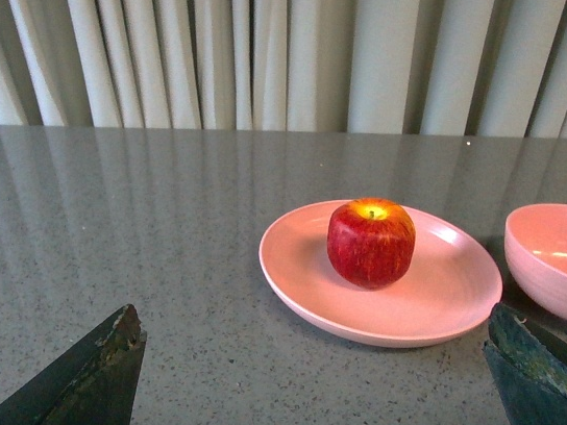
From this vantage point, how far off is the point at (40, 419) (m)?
0.062 m
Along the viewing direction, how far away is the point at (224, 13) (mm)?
636 mm
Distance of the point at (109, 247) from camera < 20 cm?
No
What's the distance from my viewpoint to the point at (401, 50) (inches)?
26.2 in
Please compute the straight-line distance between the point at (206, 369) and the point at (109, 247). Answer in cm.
18.4 cm
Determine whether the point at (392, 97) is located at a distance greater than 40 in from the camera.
No
